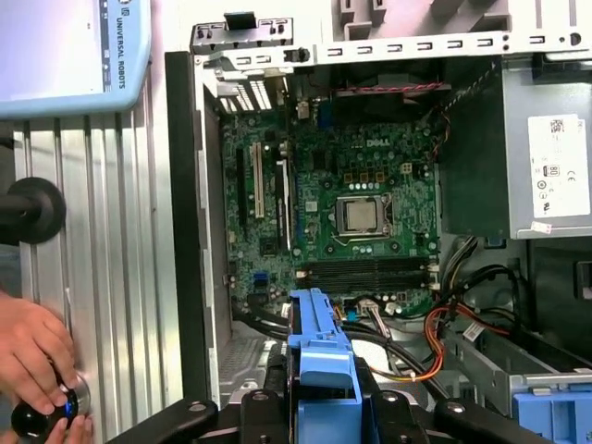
> Compute the depth of the motherboard at <342, 213> in camera coordinates.
(1) 27 cm
(2) 43 cm
(3) 17 cm
(4) 11 cm
2
> Need depth of the blue rail at <320, 348> from the camera.
(1) 13 cm
(2) 6 cm
(3) 3 cm
(4) 26 cm
1
> How much distance separates the camera from the spot at <516, 136>?
(1) 44 cm
(2) 28 cm
2
> How far does the spot at <527, 183> lie from the point of view of this shot?
(1) 52 cm
(2) 96 cm
(3) 28 cm
(4) 15 cm
3
> Can you tell me whether the spot at <356, 212> or the spot at <337, 114> is closer to the camera?
(1) the spot at <337, 114>
(2) the spot at <356, 212>
1
